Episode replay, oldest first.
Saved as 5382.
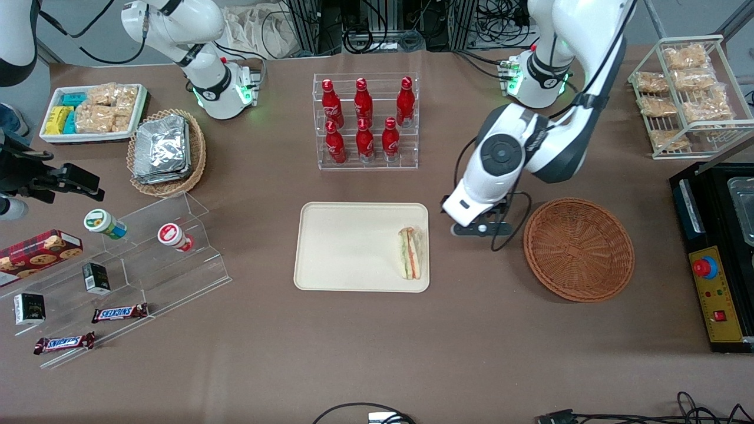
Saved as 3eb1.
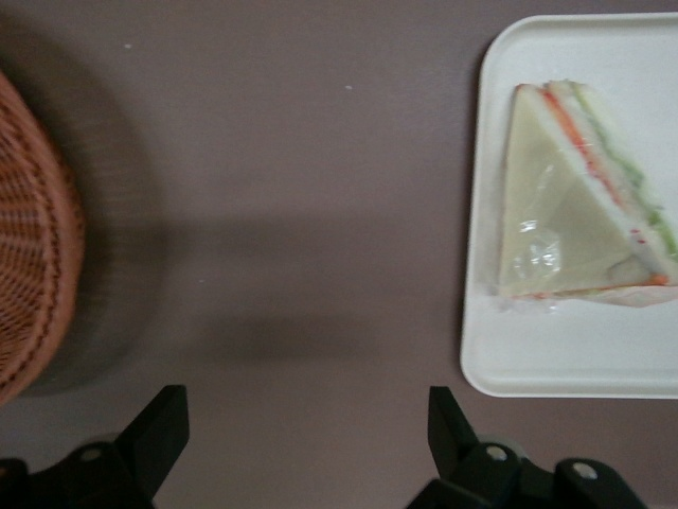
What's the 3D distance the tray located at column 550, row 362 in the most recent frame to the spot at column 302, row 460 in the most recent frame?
22.1 centimetres

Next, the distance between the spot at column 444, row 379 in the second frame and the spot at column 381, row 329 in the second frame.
6.7 centimetres

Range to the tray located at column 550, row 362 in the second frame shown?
32.1 centimetres

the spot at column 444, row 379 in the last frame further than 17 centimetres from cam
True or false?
true

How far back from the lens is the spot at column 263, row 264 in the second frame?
31.1 centimetres

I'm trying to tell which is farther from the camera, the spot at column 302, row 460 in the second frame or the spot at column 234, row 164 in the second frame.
the spot at column 302, row 460 in the second frame

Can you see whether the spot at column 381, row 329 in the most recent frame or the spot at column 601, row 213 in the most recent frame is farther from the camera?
the spot at column 381, row 329 in the most recent frame

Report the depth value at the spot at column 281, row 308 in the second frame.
32.0 centimetres

